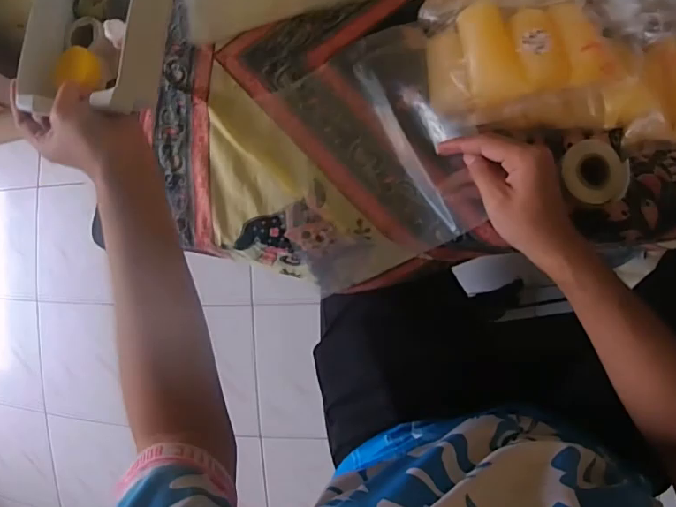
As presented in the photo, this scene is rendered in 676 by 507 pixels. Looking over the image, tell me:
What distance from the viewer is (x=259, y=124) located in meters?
0.498

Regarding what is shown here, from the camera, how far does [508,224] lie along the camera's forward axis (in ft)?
1.359

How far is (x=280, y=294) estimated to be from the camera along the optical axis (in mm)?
1198

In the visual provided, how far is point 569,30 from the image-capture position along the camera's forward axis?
0.409 metres

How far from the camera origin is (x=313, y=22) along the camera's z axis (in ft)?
1.635

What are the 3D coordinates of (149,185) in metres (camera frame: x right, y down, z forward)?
(-0.151, -0.050, 0.414)

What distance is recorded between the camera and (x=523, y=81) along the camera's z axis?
16.78 inches

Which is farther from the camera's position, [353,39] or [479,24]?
[353,39]

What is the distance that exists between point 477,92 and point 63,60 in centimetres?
36.6

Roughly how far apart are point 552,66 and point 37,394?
4.612 feet

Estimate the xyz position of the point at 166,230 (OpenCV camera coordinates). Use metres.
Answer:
(-0.138, -0.016, 0.423)

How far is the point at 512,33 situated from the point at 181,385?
0.408m

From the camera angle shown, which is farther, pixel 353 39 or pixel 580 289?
pixel 353 39

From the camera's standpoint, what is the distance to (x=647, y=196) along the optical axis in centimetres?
44.4

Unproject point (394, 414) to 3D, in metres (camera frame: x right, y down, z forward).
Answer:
(0.061, 0.180, 0.584)

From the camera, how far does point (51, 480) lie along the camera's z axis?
1252 mm

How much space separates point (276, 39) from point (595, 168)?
0.324 meters

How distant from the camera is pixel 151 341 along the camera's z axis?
41.4cm

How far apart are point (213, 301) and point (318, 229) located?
2.442 feet

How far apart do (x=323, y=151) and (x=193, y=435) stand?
277mm
